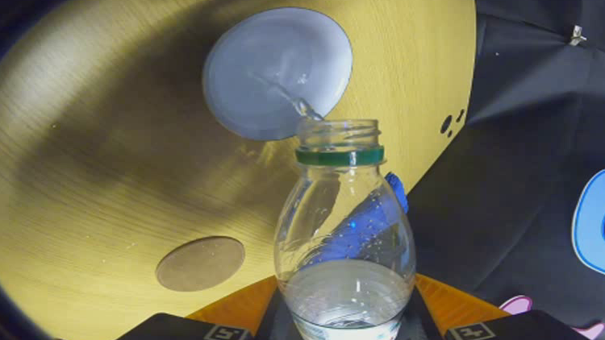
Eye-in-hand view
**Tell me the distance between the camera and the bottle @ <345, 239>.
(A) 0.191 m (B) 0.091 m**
B

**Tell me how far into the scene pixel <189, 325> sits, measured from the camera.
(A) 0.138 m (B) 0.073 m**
B

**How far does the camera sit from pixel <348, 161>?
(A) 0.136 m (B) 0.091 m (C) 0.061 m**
B

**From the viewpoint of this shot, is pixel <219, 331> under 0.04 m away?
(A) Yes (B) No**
B

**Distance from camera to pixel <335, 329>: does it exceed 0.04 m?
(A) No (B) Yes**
B

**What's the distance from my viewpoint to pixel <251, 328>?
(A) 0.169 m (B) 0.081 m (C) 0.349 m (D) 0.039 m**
B

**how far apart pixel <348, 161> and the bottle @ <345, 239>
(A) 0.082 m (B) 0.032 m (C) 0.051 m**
B

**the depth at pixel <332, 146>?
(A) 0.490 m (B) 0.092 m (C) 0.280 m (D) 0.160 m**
B

